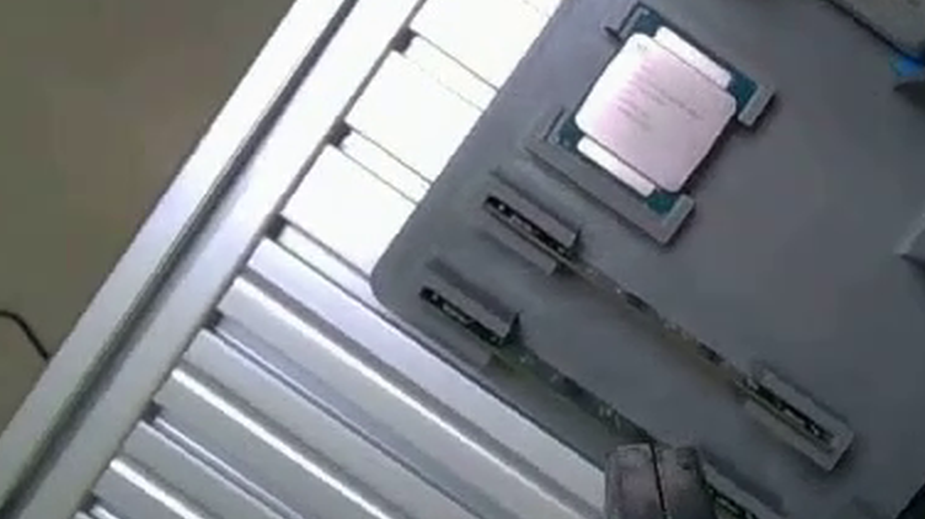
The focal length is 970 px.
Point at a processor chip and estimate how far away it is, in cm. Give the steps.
Location: (658, 114)
Edges: (601, 74), (709, 148)
Apparent span = √((709 − 601)² + (148 − 74)²) = 131 px
Actual span ≈ 4.2 cm
Depth = focal length × actual span / apparent span = 970 × 4.2 / 131 = 31.1 cm
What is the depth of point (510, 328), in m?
0.313
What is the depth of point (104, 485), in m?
0.346
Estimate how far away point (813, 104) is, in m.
0.328
